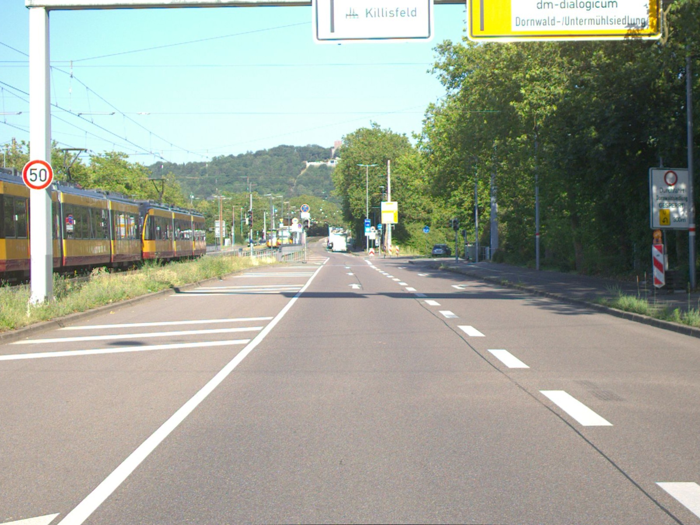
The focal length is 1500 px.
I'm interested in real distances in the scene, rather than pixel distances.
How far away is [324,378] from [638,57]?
29831mm

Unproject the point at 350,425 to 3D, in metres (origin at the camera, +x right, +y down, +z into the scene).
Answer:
(0.00, 1.32, 12.21)

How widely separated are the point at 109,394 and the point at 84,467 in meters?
4.55

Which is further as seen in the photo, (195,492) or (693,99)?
(693,99)

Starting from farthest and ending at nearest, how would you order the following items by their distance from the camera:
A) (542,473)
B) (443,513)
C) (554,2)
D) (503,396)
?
(554,2), (503,396), (542,473), (443,513)

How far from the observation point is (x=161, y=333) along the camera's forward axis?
23.8m

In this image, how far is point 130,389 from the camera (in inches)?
595

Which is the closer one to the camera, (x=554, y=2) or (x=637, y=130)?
(x=554, y=2)

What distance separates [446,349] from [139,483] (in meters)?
11.7

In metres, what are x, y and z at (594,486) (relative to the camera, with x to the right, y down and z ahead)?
(1.51, 1.37, 9.25)

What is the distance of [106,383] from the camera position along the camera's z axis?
51.4ft

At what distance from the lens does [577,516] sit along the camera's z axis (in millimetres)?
8206

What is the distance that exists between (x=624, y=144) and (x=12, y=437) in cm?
3289

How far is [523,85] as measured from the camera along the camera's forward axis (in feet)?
180

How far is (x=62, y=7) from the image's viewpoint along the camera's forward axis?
1135 inches

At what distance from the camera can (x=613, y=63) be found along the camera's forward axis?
46.1 meters

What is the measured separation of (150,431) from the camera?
1182cm

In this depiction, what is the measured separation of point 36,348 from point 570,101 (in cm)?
2751

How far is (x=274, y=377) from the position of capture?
1657 cm

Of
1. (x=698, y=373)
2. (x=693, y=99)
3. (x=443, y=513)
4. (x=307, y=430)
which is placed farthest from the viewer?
(x=693, y=99)

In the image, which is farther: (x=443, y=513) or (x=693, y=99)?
(x=693, y=99)

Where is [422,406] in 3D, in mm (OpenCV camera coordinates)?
(668, 1305, 13706)

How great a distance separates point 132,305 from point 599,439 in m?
21.3
